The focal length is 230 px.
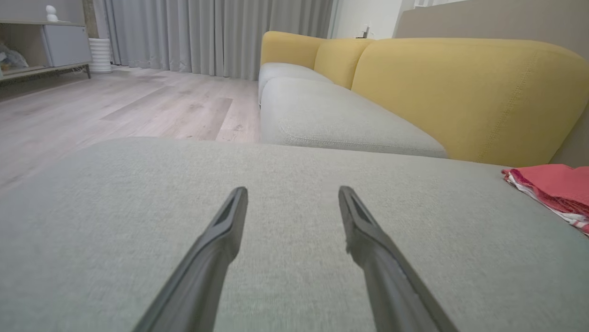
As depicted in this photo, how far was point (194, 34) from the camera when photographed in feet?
10.330

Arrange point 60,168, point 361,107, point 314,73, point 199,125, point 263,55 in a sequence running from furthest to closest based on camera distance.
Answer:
point 263,55 → point 314,73 → point 199,125 → point 361,107 → point 60,168

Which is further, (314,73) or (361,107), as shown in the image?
(314,73)

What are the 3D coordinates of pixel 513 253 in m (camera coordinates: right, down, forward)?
(0.240, 0.095, 0.237)

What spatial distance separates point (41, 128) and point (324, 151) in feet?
5.185

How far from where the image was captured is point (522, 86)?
58.6 cm

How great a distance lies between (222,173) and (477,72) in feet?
2.677

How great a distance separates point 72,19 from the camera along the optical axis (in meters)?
2.330

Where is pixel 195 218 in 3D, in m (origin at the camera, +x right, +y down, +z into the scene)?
(-0.098, 0.052, 0.223)

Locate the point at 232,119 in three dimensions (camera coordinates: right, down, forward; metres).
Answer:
(-0.465, -0.351, 1.729)

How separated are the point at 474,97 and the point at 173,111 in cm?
175.9

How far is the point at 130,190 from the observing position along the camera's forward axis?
251mm

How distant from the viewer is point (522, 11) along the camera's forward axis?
2.766ft

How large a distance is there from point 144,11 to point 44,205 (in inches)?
149.94

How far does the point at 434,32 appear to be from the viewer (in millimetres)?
1319

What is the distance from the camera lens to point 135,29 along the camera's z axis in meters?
3.006

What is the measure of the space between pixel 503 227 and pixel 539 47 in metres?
0.632

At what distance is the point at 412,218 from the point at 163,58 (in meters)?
3.871

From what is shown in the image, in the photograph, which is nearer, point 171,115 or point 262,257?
point 262,257

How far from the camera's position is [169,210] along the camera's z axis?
229 millimetres

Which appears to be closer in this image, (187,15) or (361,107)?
(361,107)

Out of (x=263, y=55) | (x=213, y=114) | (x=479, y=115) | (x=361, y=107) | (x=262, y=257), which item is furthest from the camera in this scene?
(x=263, y=55)

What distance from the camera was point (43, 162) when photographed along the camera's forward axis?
890 millimetres
